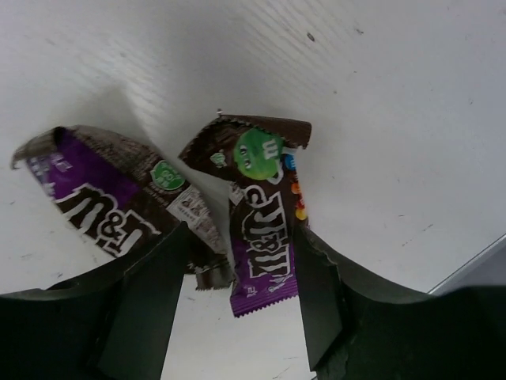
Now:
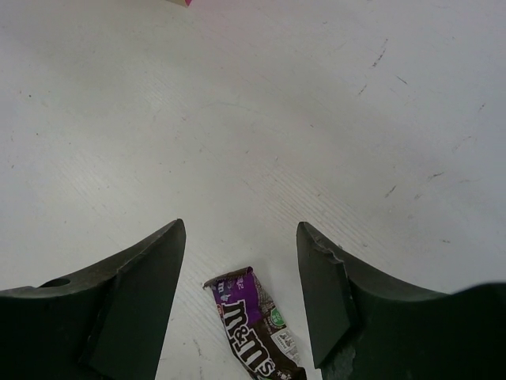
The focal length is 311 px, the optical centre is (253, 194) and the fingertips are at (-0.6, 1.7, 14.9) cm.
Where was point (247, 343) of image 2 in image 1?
[128, 237]
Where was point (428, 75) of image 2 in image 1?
out of view
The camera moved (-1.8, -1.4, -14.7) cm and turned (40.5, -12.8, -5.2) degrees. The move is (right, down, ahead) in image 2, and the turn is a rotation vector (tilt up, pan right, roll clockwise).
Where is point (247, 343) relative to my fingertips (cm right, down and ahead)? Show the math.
In image 1: (128, 237)
Lens distortion: small
With the camera's turn undone = (128, 237) rotated by (-40.5, 12.8, 5.2) degrees = (153, 509)
Parallax in y = 509 - 343 = 166 px
Pixels from centre = 509 - 194 = 315 px
Depth = (focal length × move down - pixels from centre × move ahead) / parallax = (311 × (-1.4) - 315 × (-14.7)) / 166 = (-435.4 - (-4630.5)) / 166 = 4195.1 / 166 = 25.3 cm
Right of the camera = (x - centre x) × depth / focal length = (247 - 253) × 25.3 / 311 = -0.5 cm
Down from the camera = (y - centre y) × depth / focal length = (343 - 194) × 25.3 / 311 = 12.1 cm
From the fingertips = (right, down, depth) - fingertips = (-0.5, 12.1, 25.3) - (-0.6, 1.7, 14.9) = (0.1, 10.4, 10.4) cm
Would closing now pinch that exact spot? no
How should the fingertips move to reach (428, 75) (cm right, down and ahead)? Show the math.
In image 1: out of view, so can't triangulate
Estimated depth ≈ 29.7 cm
Right of the camera ≈ 17.0 cm
Down from the camera ≈ -11.5 cm
From the fingertips = (right, down, depth) - fingertips = (17.0, -11.5, 29.7) - (-0.6, 1.7, 14.9) = (17.6, -13.2, 14.8) cm
Would closing now pinch that exact spot? no
